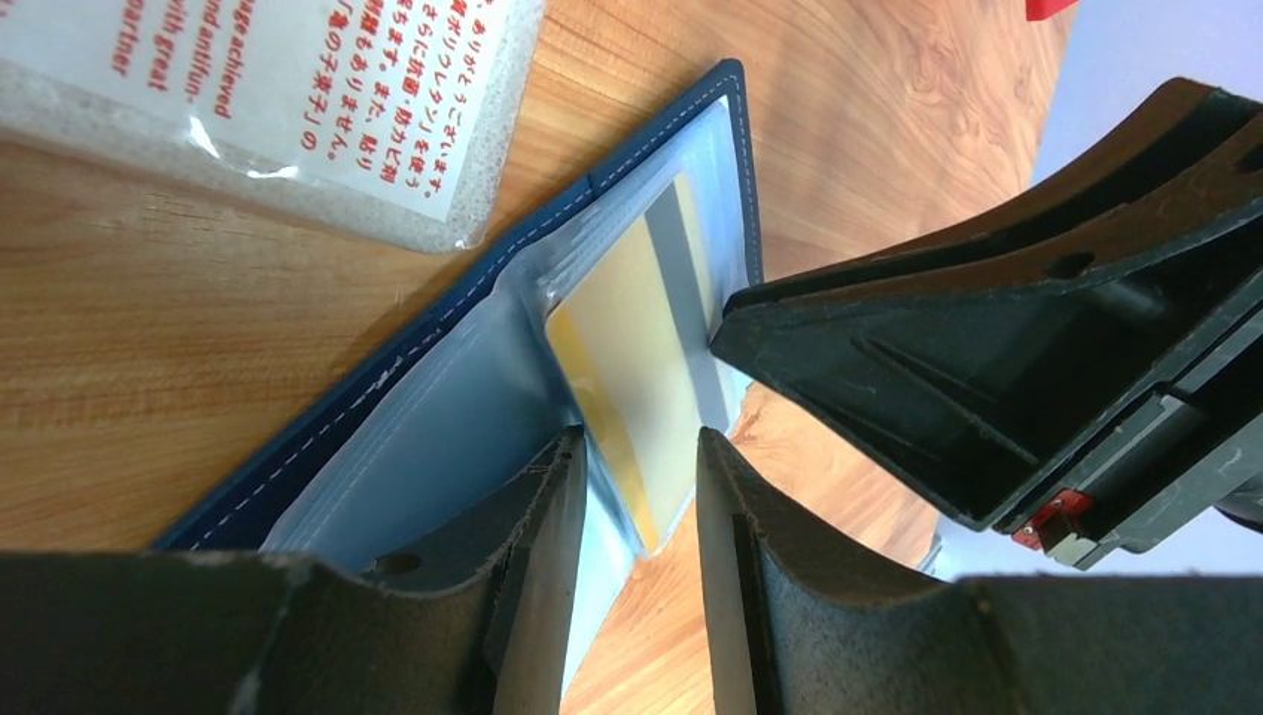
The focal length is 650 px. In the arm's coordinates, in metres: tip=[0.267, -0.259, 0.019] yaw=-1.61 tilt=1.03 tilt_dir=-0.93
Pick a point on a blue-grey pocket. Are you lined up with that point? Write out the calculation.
Blue-grey pocket: pixel (447, 432)
Going straight down, the gripper lands at: (622, 434)
Offset right in the picture: about -0.045 m
Offset up in the picture: about 0.014 m
Picture right, in the arm's axes = (cos(yaw), sin(yaw)) = (cos(-1.61), sin(-1.61)) = (-0.039, -0.999)
Picture up, in the arm's axes = (-sin(yaw), cos(yaw)) = (0.999, -0.039)
Move = offset right * picture right + offset up * picture up = -0.045 * (-0.039, -0.999) + 0.014 * (0.999, -0.039) = (0.016, 0.044) m
Goal = tip + move = (0.267, -0.259) + (0.016, 0.044) = (0.283, -0.215) m
Length of the move = sqrt(0.016^2 + 0.044^2) = 0.047 m
Lined up (within 0.02 m)? 0.047 >= 0.02, so no
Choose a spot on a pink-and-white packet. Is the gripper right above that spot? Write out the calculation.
Pink-and-white packet: pixel (298, 90)
Going straight down, the gripper lands at: (622, 434)
Offset right in the picture: about -0.075 m
Offset up in the picture: about 0.068 m
Picture right, in the arm's axes = (cos(yaw), sin(yaw)) = (cos(-1.61), sin(-1.61)) = (-0.039, -0.999)
Picture up, in the arm's axes = (-sin(yaw), cos(yaw)) = (0.999, -0.039)
Move = offset right * picture right + offset up * picture up = -0.075 * (-0.039, -0.999) + 0.068 * (0.999, -0.039) = (0.071, 0.072) m
Goal = tip + move = (0.267, -0.259) + (0.071, 0.072) = (0.338, -0.187) m
Length of the move = sqrt(0.071^2 + 0.072^2) = 0.101 m
Lined up (within 0.02 m)? 0.101 >= 0.02, so no
